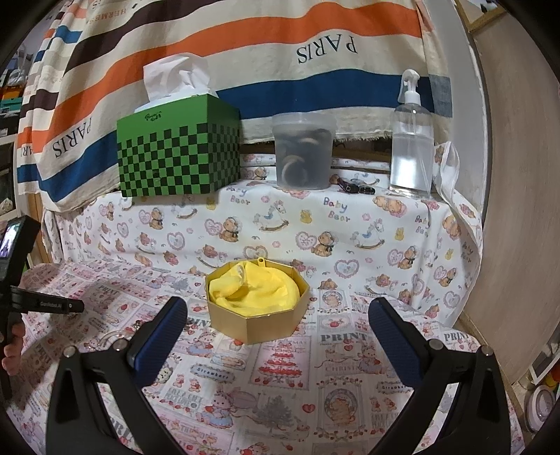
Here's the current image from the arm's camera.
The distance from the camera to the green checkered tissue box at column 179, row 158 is 0.246 m.
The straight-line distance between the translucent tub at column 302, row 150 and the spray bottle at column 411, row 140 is 0.172 m.
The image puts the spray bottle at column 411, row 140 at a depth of 0.255 m.
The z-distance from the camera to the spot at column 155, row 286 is 0.294 m.
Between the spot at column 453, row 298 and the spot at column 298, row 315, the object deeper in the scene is the spot at column 453, row 298.
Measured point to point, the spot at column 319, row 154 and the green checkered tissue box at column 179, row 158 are 0.185 m apart.
